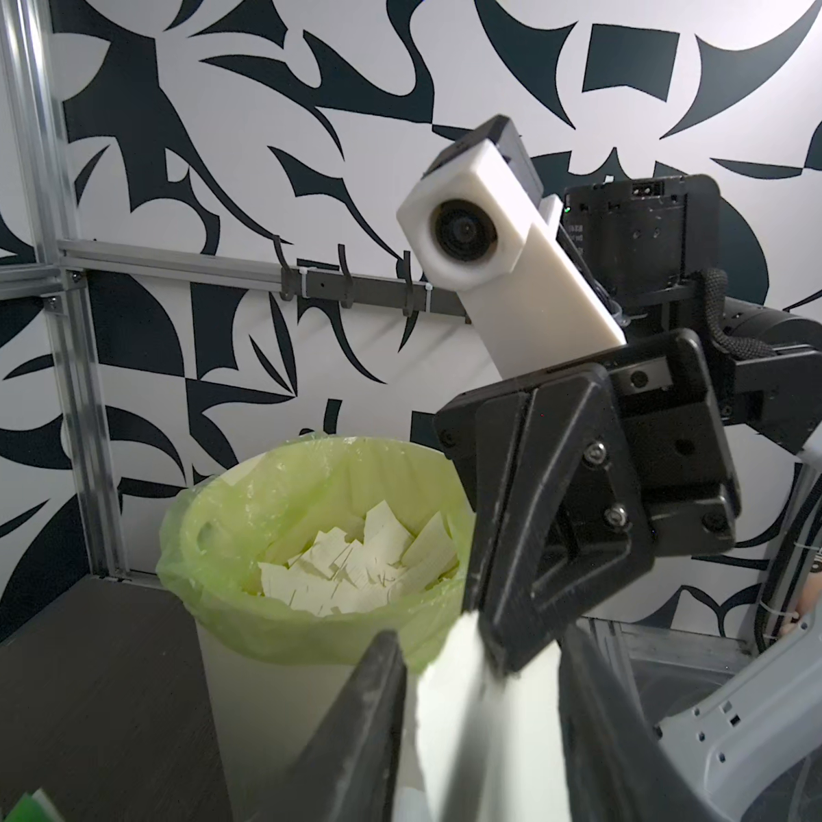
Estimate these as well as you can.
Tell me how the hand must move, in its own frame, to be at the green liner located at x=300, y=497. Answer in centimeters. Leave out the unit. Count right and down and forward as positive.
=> -18.3, 22.2, 32.6
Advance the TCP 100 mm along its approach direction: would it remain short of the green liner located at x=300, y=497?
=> yes
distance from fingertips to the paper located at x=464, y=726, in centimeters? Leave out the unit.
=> 1.4
